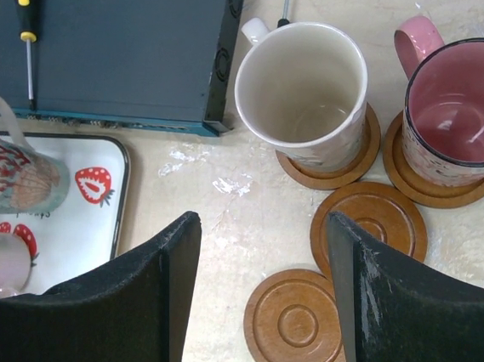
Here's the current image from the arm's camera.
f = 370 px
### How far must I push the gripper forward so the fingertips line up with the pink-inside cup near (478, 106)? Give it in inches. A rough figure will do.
7 in

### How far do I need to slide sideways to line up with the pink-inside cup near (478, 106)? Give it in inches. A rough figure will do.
right 7 in

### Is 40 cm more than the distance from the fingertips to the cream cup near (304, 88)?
yes

